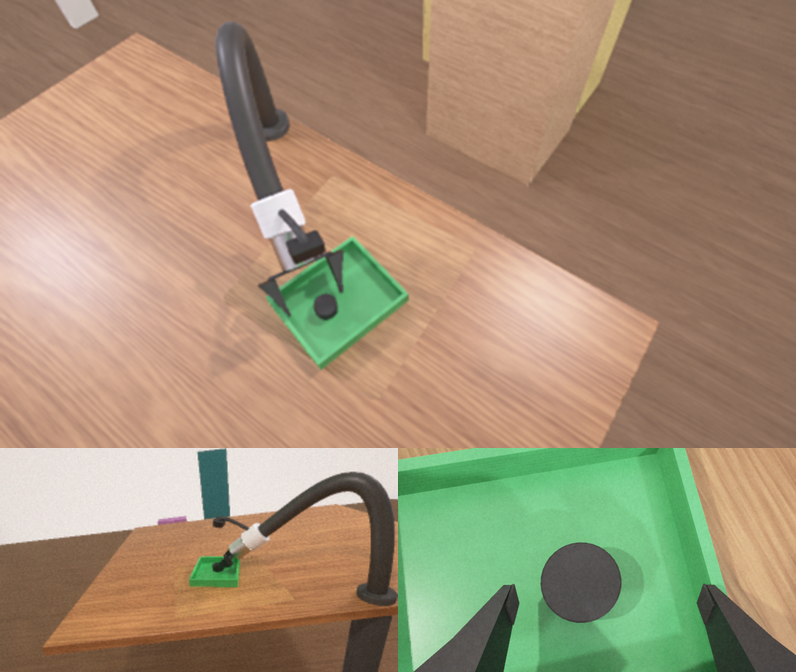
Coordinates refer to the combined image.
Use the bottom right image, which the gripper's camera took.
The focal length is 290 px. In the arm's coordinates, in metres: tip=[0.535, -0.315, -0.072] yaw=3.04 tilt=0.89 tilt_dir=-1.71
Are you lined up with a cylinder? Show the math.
Cylinder: at (580, 582)
Where the gripper would land if lowered straight down: (608, 593)
Error right in the image ≈ -0.015 m
Error up in the image ≈ 0.006 m
Image right, in the arm's axes = (cos(yaw), sin(yaw)) = (cos(3.04), sin(3.04)) = (-0.995, 0.101)
Image up, in the arm's axes = (-sin(yaw), cos(yaw)) = (-0.101, -0.995)
Move = error right × image right + error up × image up = -0.015 × (-0.995, 0.101) + 0.006 × (-0.101, -0.995) = (0.014, -0.007) m
Goal = tip + move = (0.535, -0.315) + (0.014, -0.007) = (0.549, -0.322) m
Length of the move = √(0.014² + (-0.007)²) = 0.016 m
Lined up (within 0.02 m)? 0.016 < 0.02, so yes
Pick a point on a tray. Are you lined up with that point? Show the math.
Tray: at (538, 511)
Where the gripper would land if lowered straight down: (608, 593)
Error right in the image ≈ -0.042 m
Error up in the image ≈ 0.053 m
Image right, in the arm's axes = (cos(yaw), sin(yaw)) = (cos(3.04), sin(3.04)) = (-0.995, 0.101)
Image up, in the arm's axes = (-sin(yaw), cos(yaw)) = (-0.101, -0.995)
Move = error right × image right + error up × image up = -0.042 × (-0.995, 0.101) + 0.053 × (-0.101, -0.995) = (0.036, -0.057) m
Goal = tip + move = (0.535, -0.315) + (0.036, -0.057) = (0.571, -0.372) m
Length of the move = √(0.036² + (-0.057)²) = 0.067 m
Lined up (within 0.02 m)? 0.067 ≥ 0.02, so no
